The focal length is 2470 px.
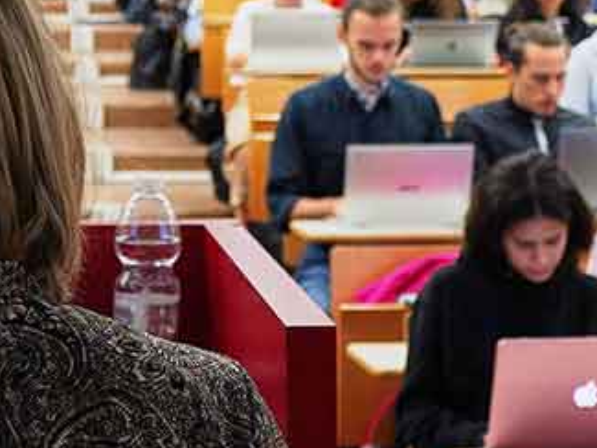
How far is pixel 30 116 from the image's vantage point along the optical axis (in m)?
1.31

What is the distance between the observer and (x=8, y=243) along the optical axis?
1.29 m

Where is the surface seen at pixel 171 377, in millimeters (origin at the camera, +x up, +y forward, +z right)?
(-80, 1297, -67)

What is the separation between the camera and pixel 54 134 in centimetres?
132

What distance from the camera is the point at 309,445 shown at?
5.15 ft

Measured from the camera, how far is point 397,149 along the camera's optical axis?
6333 mm

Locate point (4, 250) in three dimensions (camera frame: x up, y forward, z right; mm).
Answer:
(-14, 1293, -155)

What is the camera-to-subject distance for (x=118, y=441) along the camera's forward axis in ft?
4.16

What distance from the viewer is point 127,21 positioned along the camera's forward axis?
45.2 feet

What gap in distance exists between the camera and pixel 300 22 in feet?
29.2

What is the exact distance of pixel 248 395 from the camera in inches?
52.6
